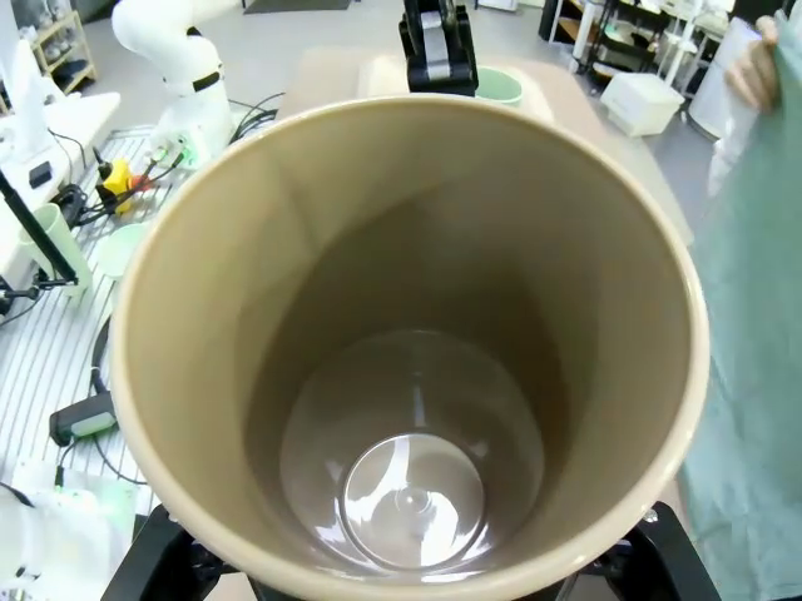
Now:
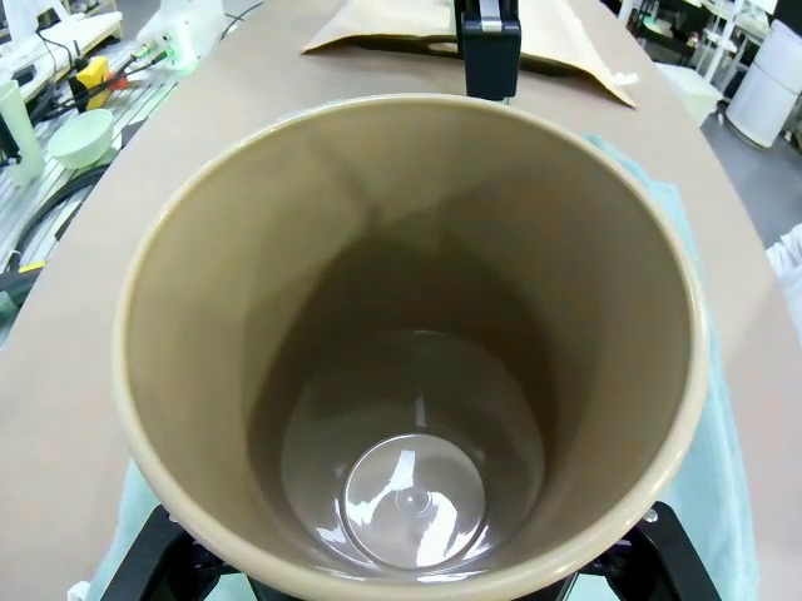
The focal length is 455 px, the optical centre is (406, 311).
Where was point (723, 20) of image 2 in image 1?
[683, 21]
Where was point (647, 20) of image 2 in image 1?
[608, 29]
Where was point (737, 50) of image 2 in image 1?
[697, 49]
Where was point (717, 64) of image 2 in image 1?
[678, 64]
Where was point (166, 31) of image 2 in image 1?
[180, 134]
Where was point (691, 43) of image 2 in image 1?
[651, 48]
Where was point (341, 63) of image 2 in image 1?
hidden
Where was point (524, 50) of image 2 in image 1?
hidden
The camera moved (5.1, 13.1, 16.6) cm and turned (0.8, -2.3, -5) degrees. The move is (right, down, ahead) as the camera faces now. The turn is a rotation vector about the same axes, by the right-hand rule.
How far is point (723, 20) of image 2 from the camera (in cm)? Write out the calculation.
Same point in image 1: (683, 21)
Lens distortion: too large to triangulate
Depth ≈ 192.5 cm
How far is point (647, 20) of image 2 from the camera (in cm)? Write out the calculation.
Same point in image 1: (608, 29)
Lens distortion: too large to triangulate
Depth ≈ 201.7 cm
